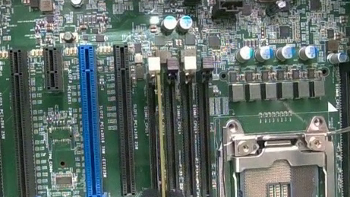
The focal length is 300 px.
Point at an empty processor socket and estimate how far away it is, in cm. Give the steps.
Pixel: (281, 187)
Edges: (233, 186), (335, 183)
Apparent span = √((335 - 233)² + (186 - 183)²) = 102 px
Actual span ≈ 6.8 cm
Distance = focal length · actual span / apparent span = 300 · 6.8 / 102 = 20.0 cm
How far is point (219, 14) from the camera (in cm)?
18.2
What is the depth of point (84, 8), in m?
0.18
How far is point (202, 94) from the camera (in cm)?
18.6
